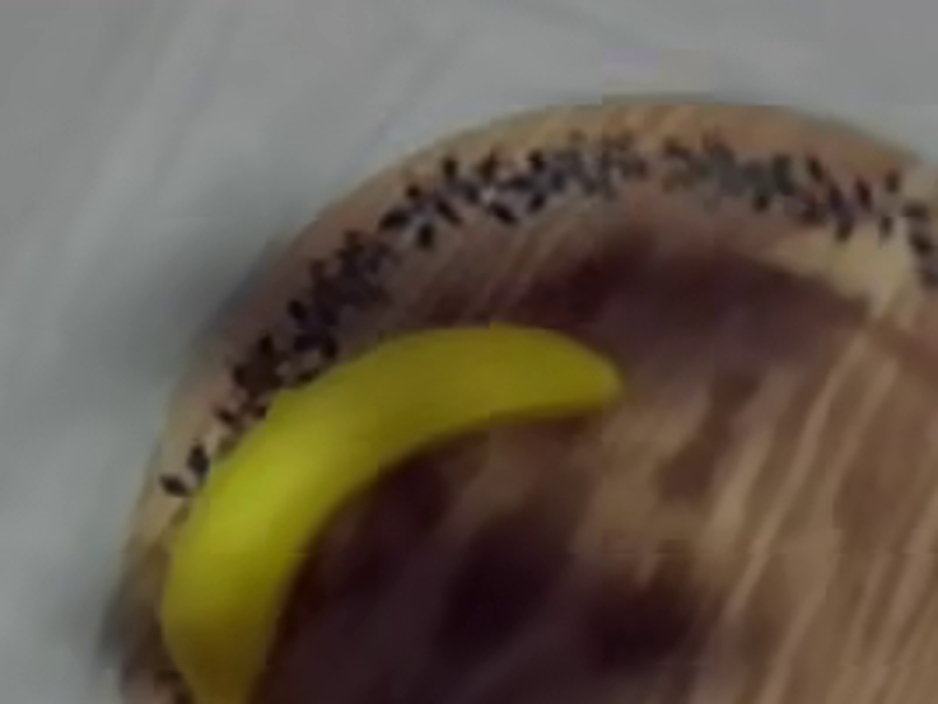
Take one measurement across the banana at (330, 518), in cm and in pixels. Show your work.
Physical size ~ 12.7 cm
Edges: (183, 673), (514, 326)
Size in pixels = sqrt((514 - 183)**2 + (673 - 326)**2) = 480 px
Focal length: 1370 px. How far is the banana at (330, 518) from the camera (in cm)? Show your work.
Depth = focal length * physical size / size in pixels = 1370 * 12.7 / 480 = 36.2 cm
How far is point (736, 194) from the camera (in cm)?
37.2
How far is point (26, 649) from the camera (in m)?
0.393
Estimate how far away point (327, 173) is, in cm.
39.4
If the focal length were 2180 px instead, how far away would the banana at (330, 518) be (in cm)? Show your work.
Depth = focal length * physical size / size in pixels = 2180 * 12.7 / 480 = 57.7 cm
